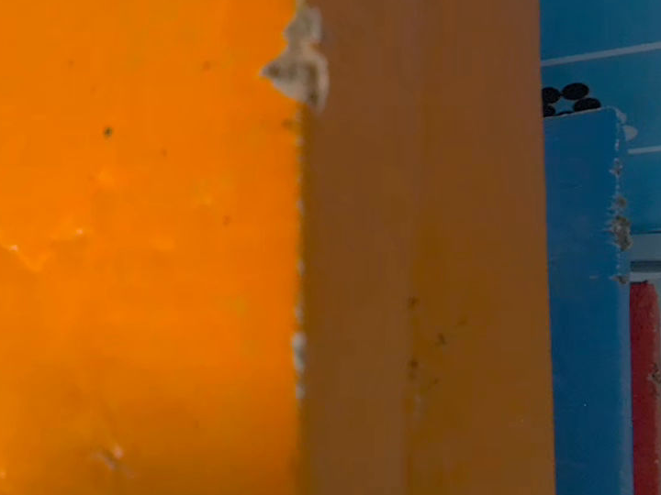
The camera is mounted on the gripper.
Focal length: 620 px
the point at <198, 269> depth value ... 65 mm.
the point at <198, 269> to the point at <65, 236> straight line ... 22 mm.
the point at <65, 236> distance to camera ... 74 mm.
the point at <270, 250> camera distance ... 62 mm.
the point at <104, 46> range from camera ... 74 mm.
the point at <272, 49> depth ... 64 mm.
the point at <176, 115> ↔ the point at <272, 49> distance ... 13 mm.
